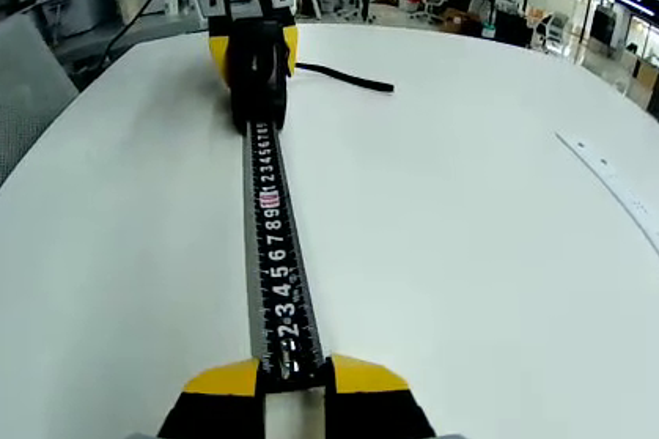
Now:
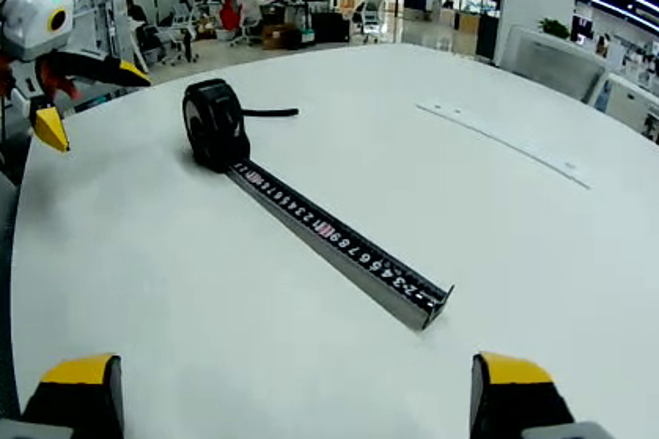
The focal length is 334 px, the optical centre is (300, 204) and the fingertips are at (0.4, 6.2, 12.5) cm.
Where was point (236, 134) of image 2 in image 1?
[272, 86]
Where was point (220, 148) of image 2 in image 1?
[245, 98]
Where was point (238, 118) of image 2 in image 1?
[274, 67]
